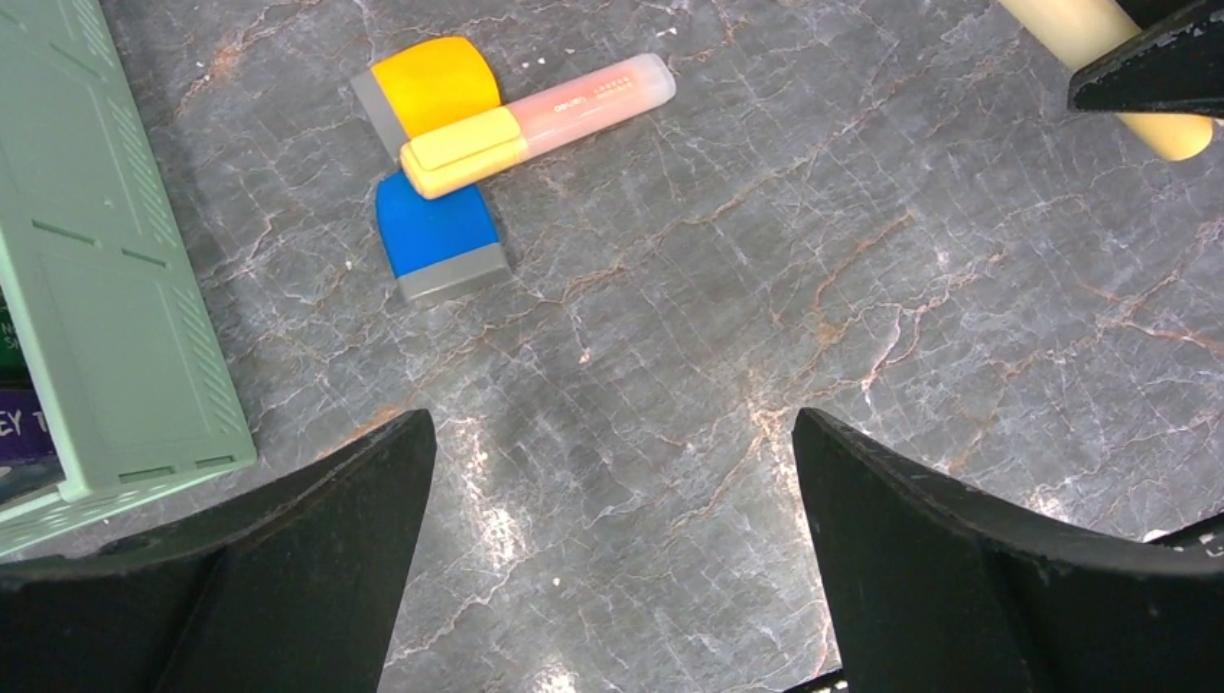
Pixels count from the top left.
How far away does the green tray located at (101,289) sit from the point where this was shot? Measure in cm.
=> around 19.9 cm
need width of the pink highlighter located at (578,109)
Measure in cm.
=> around 2.2 cm
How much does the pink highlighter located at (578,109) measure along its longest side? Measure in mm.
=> around 117 mm
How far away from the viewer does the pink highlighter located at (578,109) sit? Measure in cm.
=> around 25.0 cm
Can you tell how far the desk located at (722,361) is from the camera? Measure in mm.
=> around 269 mm
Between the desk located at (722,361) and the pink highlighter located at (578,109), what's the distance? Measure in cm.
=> around 12.0 cm
